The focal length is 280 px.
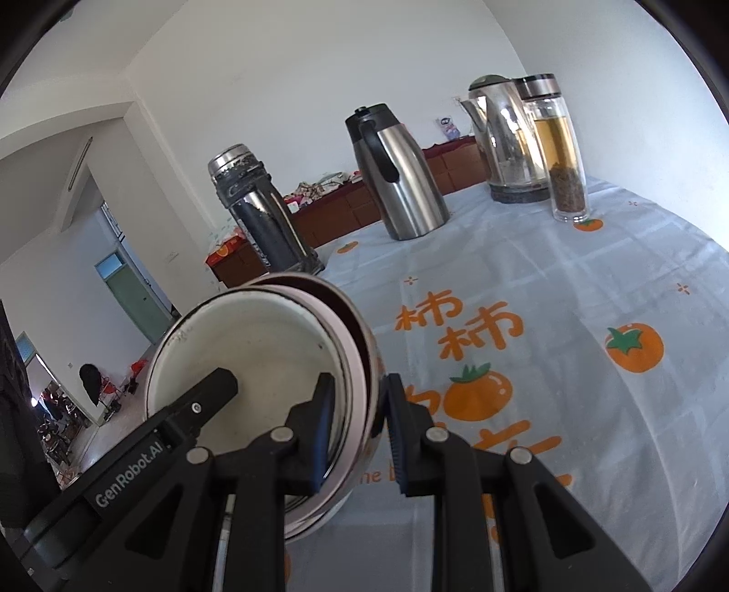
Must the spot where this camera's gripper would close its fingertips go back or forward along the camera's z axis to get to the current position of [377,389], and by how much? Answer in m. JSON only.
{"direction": "back", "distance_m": 0.032}

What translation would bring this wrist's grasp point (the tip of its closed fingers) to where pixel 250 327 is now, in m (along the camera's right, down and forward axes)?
(-0.059, -0.028, 0.015)

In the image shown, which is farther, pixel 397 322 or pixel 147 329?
pixel 147 329

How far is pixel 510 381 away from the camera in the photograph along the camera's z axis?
0.189m

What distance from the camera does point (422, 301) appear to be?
0.330m

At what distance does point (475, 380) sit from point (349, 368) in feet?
0.496

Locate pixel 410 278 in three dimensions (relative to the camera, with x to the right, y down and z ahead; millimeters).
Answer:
(76, -46, 388)

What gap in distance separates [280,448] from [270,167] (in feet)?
9.175

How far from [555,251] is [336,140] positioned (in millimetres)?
2387

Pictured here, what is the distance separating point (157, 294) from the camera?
4.966 meters

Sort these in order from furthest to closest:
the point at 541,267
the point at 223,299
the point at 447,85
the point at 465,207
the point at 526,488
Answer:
1. the point at 447,85
2. the point at 465,207
3. the point at 541,267
4. the point at 223,299
5. the point at 526,488

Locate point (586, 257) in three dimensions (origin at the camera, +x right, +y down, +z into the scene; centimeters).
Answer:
(26.8, -6.4, 23.9)

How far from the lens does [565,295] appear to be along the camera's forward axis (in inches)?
8.64

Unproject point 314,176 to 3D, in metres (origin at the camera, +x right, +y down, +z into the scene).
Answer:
(-0.388, -1.255, 2.361)

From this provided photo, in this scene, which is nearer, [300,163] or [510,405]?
[510,405]

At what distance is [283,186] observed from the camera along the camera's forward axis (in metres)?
2.445

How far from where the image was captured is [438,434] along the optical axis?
77mm

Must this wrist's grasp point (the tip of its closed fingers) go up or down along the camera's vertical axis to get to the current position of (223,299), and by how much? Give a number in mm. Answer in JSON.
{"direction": "up", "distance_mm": 43}

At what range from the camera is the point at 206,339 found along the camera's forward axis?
0.138m

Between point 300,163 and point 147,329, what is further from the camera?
point 147,329

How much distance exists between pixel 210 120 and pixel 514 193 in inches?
116.14

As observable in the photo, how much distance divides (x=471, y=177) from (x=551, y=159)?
1.894m

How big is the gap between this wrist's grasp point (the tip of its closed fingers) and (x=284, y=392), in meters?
0.044

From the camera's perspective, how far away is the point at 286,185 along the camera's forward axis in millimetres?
2435

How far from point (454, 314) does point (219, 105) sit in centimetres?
301.1

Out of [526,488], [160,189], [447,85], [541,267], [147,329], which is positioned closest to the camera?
[526,488]

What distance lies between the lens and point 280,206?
0.489m
